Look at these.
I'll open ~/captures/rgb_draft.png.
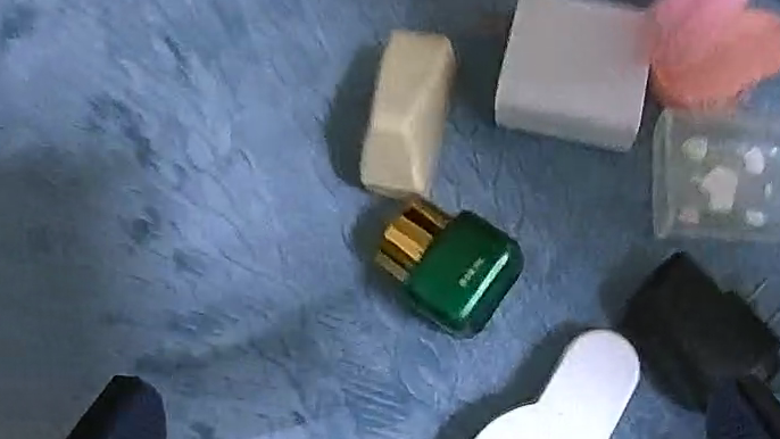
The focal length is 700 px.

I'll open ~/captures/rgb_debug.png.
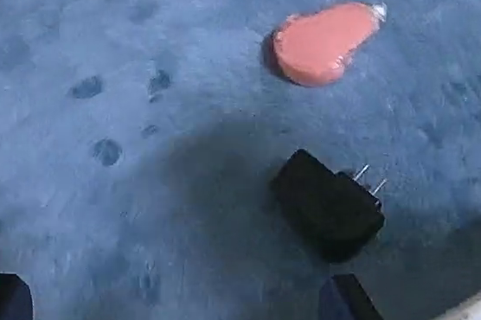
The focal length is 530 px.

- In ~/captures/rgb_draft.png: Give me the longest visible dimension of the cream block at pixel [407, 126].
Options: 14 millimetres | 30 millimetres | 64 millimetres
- 64 millimetres
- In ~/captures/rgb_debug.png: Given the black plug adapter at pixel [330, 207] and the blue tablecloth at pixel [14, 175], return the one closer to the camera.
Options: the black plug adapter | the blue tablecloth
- the black plug adapter
